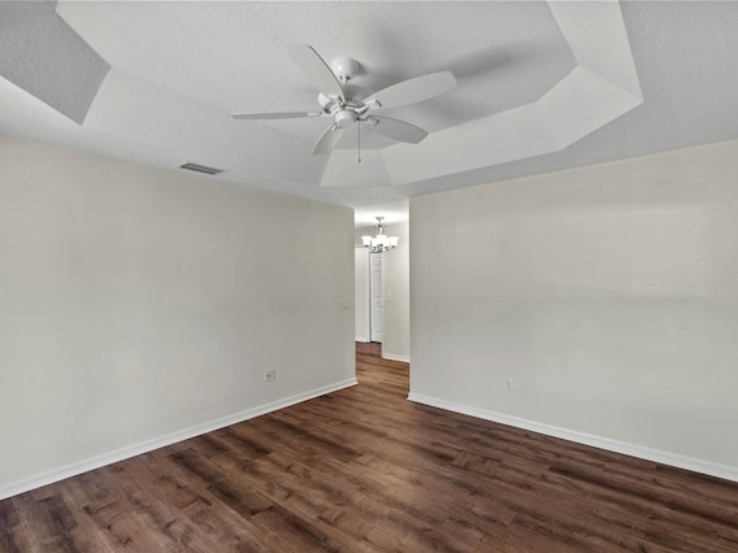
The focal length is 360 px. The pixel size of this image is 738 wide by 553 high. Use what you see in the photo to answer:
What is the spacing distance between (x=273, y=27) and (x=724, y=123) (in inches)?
112

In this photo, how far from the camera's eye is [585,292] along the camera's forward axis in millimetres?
3271

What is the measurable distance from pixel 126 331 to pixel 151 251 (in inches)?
28.4

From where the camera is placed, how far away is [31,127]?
2.36 meters

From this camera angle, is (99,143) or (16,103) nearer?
(16,103)

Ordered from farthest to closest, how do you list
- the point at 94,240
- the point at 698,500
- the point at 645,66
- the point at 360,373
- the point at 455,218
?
the point at 360,373 → the point at 455,218 → the point at 94,240 → the point at 698,500 → the point at 645,66

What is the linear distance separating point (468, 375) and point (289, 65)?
3392 millimetres

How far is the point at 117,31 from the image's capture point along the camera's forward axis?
1777 millimetres

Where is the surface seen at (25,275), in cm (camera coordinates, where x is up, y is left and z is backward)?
(0, 247, -253)

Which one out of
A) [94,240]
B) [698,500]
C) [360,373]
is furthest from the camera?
[360,373]

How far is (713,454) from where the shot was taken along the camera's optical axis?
2724 millimetres

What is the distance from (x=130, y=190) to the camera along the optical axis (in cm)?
306

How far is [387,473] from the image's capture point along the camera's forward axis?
2.75 metres

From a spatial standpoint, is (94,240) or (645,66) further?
(94,240)

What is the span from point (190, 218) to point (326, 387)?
8.67 ft

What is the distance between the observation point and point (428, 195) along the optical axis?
14.2 ft

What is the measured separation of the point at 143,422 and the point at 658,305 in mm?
4396

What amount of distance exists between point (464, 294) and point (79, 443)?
3.71 meters

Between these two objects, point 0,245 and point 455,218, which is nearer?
point 0,245

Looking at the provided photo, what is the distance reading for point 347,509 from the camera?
2.31m

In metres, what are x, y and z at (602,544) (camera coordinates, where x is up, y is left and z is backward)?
(-1.48, -1.28, -2.02)

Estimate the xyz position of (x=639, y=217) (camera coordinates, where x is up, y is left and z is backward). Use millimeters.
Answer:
(483, -2217, -3008)

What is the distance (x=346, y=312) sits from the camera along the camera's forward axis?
5.02m
